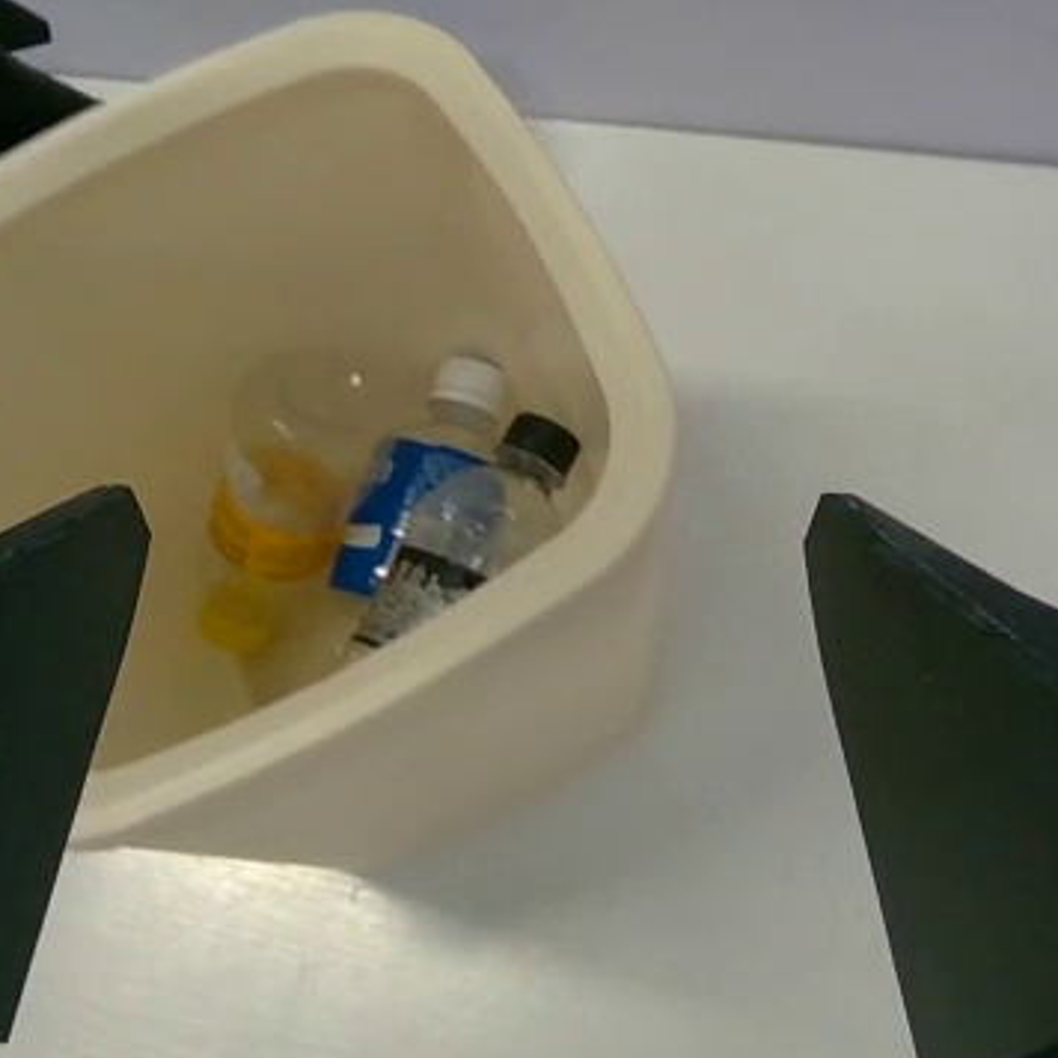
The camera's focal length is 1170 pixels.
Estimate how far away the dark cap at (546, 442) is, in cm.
46.1
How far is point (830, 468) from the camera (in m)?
0.553
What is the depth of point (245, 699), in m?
0.520
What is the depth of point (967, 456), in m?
0.547
